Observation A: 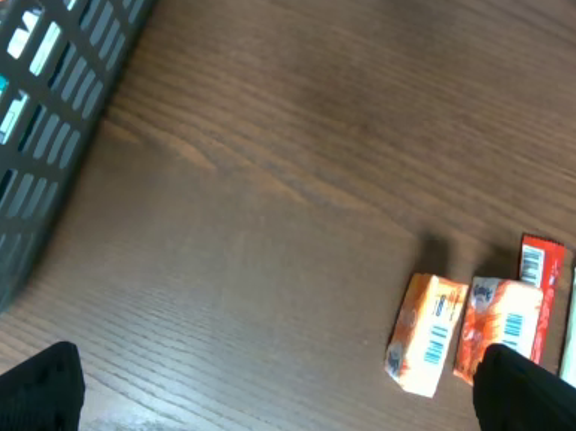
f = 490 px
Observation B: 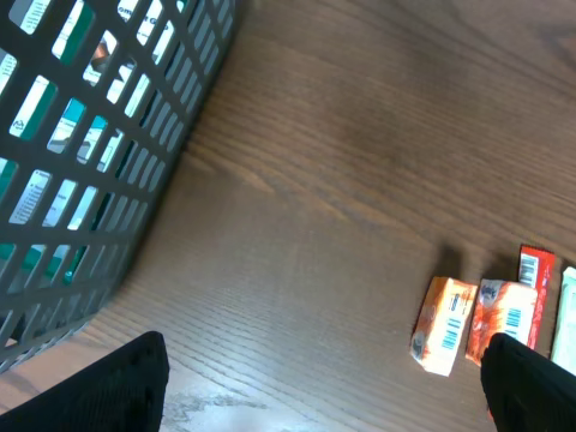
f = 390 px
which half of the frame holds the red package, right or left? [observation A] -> Right.
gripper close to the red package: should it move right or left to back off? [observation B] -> Left.
